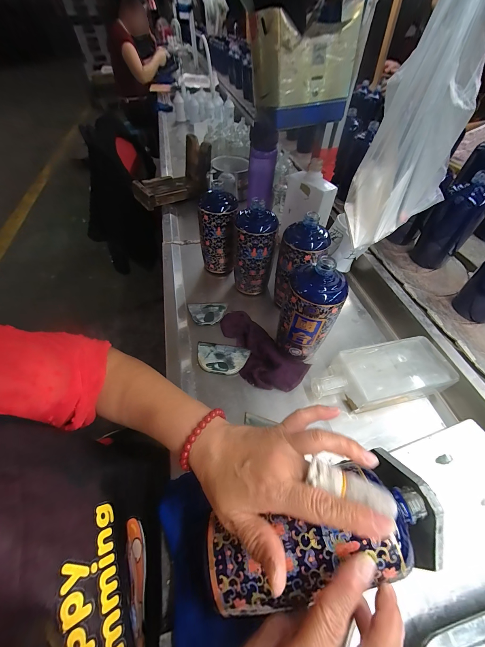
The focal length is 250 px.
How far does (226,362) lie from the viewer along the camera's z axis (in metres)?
0.423

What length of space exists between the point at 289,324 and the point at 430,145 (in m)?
0.314

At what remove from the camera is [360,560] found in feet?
0.560

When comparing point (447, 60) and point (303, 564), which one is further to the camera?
point (447, 60)

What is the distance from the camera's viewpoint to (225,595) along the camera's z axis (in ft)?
0.629

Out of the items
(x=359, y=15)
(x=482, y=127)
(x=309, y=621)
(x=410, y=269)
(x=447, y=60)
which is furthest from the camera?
(x=482, y=127)

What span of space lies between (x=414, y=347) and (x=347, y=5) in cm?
53.0

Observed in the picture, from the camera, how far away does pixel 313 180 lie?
1.651 feet

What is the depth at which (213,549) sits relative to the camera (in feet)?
0.671

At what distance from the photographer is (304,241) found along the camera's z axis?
1.336 ft

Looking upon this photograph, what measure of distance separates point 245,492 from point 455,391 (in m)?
0.401

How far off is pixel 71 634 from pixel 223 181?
0.818 metres

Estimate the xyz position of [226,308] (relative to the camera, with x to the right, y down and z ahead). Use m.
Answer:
(-0.032, -0.031, 0.512)

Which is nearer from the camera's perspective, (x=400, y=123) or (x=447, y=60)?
(x=447, y=60)

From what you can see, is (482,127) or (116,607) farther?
(482,127)

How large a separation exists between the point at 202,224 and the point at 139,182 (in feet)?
1.401

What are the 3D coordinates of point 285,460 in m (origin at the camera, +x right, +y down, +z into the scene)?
(0.035, 0.111, 0.199)

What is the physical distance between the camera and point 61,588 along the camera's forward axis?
0.584 ft

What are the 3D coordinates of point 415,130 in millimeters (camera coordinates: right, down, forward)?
(220, -245, 312)

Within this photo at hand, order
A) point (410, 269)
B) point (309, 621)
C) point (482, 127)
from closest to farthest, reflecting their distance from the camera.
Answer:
1. point (309, 621)
2. point (410, 269)
3. point (482, 127)

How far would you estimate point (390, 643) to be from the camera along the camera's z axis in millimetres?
153

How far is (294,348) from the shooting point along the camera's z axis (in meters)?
0.405

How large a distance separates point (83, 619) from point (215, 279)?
0.525 meters
